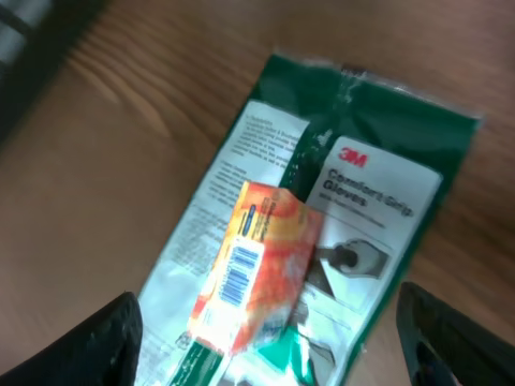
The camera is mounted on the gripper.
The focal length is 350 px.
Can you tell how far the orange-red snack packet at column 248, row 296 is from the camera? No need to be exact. Approx. 15 centimetres.
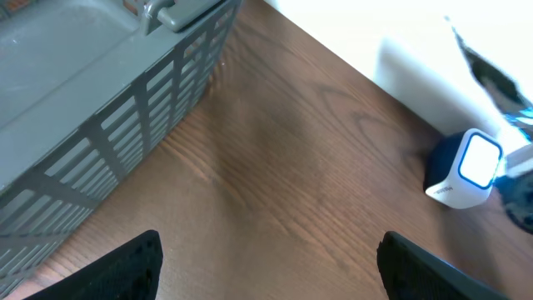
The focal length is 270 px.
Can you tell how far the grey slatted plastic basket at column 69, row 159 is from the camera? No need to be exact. Approx. 15 centimetres.
